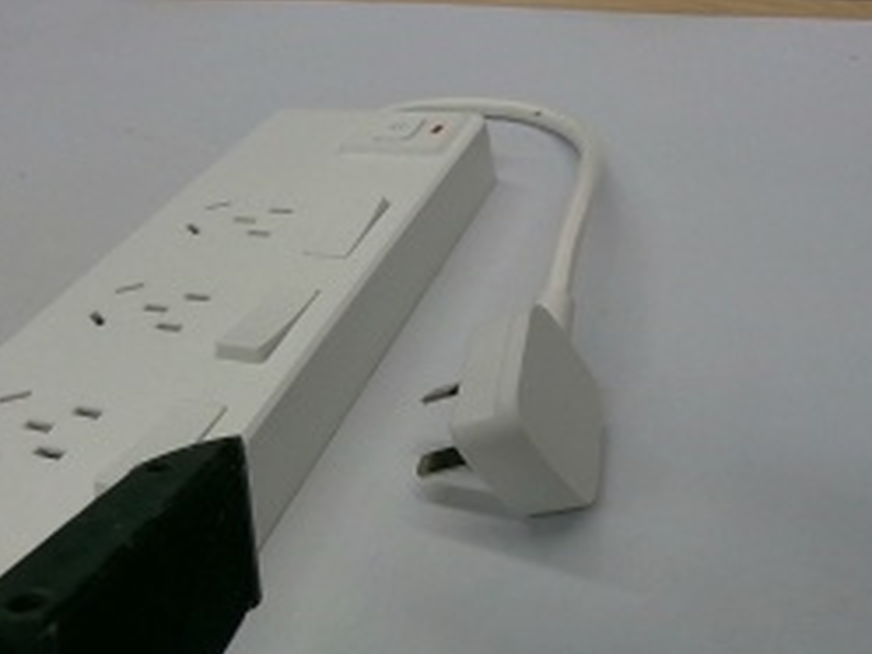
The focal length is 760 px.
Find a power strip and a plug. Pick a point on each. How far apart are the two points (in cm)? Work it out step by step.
Power strip: pixel (218, 337), depth ≈ 18.7 cm
Plug: pixel (523, 421), depth ≈ 14.5 cm
Gap across the image ≈ 7.8 cm
Depth gap = 18.7 − 14.5 = 4.2 cm
Straight-line distance = √(gap across the image² + depth gap²) = √(7.8² + 4.2²) = 8.9 cm
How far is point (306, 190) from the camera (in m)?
0.236
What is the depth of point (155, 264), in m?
0.216
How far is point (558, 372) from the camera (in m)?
0.162
